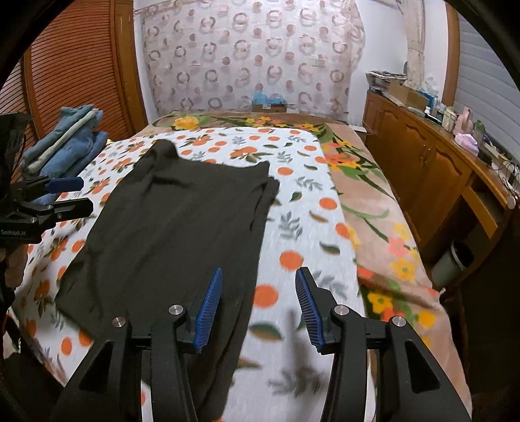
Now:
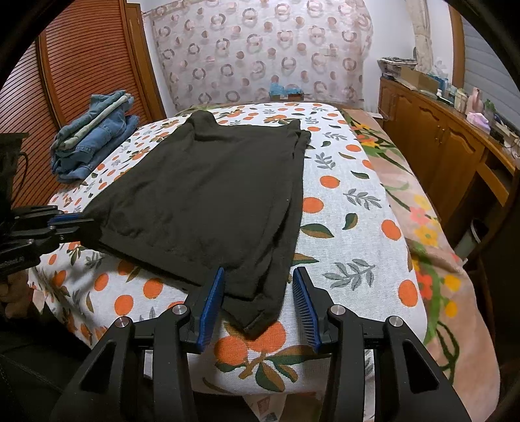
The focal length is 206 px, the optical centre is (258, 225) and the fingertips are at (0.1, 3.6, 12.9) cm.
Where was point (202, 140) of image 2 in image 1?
[161, 182]
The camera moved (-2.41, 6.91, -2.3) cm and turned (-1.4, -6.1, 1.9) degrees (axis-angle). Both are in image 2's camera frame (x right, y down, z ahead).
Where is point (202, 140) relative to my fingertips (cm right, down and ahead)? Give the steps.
Match in image 1: (161, 182)
Lens distortion: too large to triangulate
Estimated depth ≈ 27.9 cm
Right of the camera ≈ -8.3 cm
Down from the camera ≈ -12.7 cm
From the fingertips = (right, down, depth) - fingertips = (-8.3, -12.7, 27.9) - (0.1, 3.6, 12.9) = (-8.4, -16.3, 15.0) cm
Would the fingertips close on that exact spot? no
